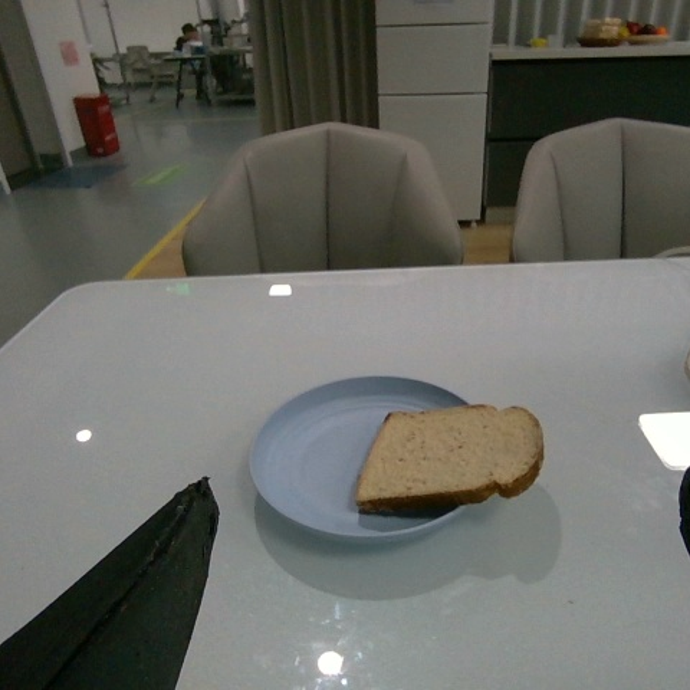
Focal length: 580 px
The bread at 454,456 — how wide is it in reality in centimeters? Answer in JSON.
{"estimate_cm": 13.6}

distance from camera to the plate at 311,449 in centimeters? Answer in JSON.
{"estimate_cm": 50.1}

